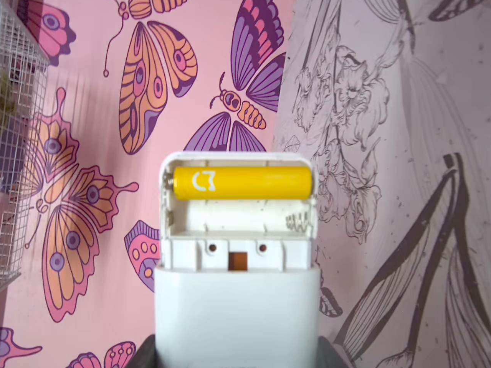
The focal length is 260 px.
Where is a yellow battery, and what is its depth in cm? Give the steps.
Position in the image: (220, 183)
Edge pixels: (172, 183), (312, 183)
Span in pixels = 312 - 172 = 140 px
Real span: about 4.3 cm
Depth = focal length * real span / span in pixels = 260 * 4.3 / 140 = 8.0 cm
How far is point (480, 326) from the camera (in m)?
0.137
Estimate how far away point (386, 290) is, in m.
0.193
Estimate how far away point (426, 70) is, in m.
0.186
